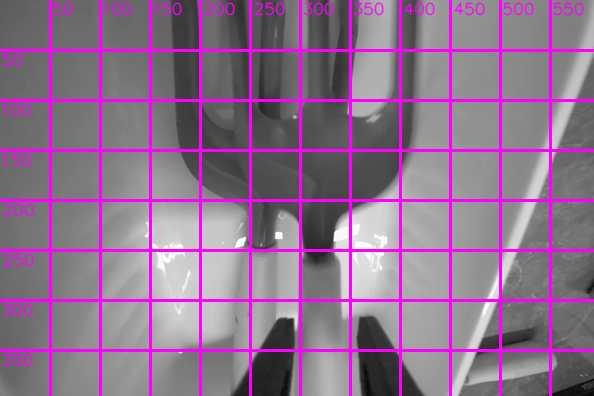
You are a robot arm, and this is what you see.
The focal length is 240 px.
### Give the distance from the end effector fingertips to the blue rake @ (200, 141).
8.6 centimeters.

